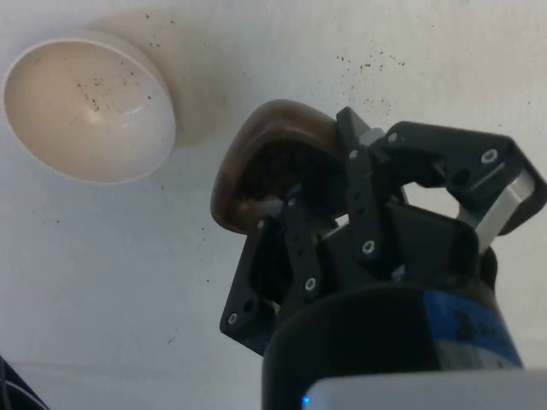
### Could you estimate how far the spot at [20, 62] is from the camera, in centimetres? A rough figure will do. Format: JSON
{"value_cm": 34}

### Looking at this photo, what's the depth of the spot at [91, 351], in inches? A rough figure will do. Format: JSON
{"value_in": 26}

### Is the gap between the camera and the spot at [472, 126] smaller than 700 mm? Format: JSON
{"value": true}

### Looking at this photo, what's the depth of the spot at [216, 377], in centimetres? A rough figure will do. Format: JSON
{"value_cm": 71}

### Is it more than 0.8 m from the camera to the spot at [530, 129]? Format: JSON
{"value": false}

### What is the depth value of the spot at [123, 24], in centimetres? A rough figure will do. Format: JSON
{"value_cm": 38}

